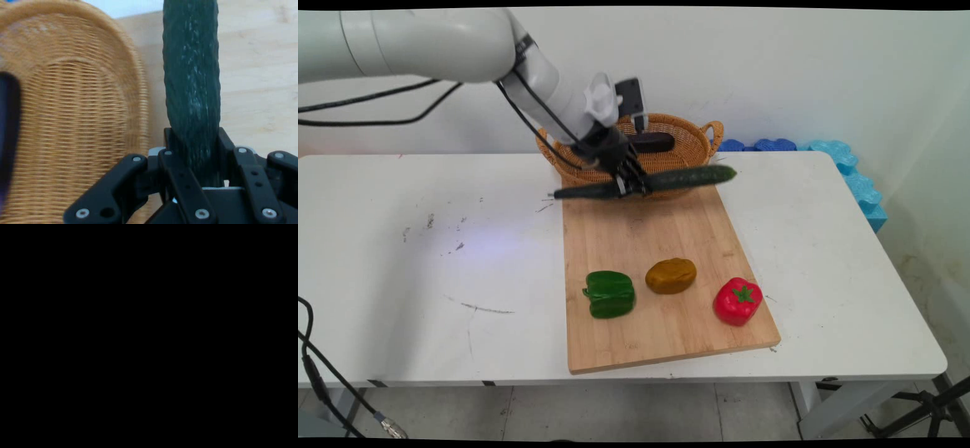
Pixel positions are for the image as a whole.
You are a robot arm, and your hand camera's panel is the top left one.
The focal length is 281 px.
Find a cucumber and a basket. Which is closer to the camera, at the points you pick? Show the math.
Cucumber: at (191, 83), depth ≈ 17.3 cm
Basket: at (79, 121), depth ≈ 34.5 cm
Compare the depths: 17.3 < 34.5
Closer: cucumber
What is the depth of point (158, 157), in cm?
15.3
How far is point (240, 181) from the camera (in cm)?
12.0
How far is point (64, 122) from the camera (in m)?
0.35
